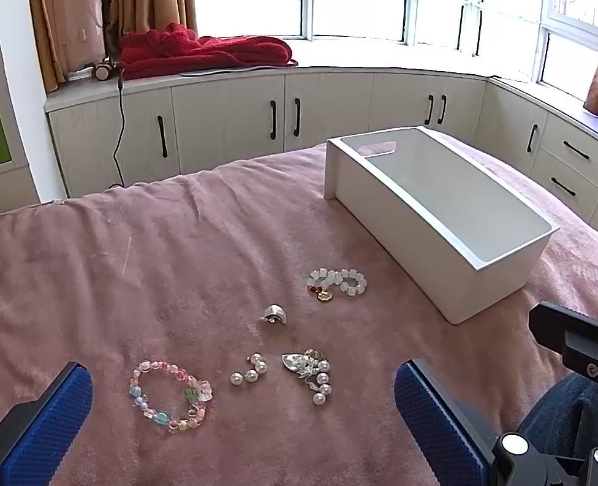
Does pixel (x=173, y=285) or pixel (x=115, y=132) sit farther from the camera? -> Pixel (x=115, y=132)
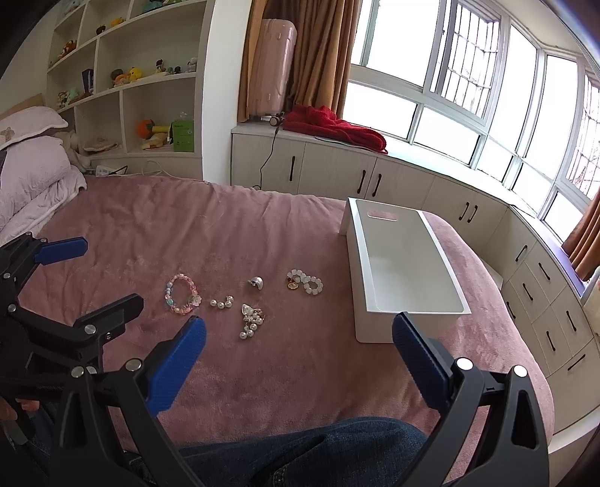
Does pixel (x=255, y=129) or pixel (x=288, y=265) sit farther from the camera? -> Pixel (x=255, y=129)
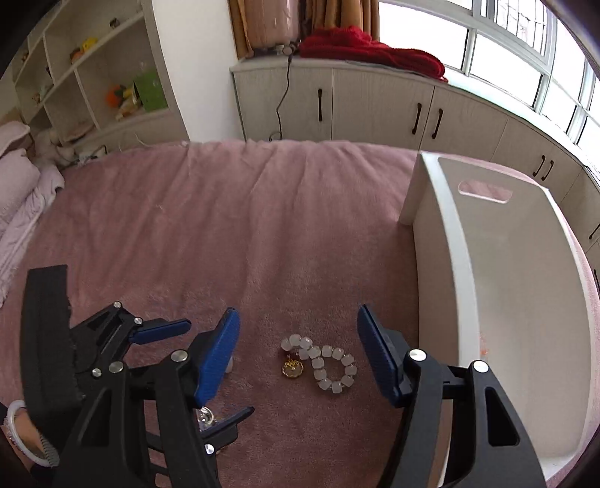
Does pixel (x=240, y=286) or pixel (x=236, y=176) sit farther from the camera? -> Pixel (x=236, y=176)
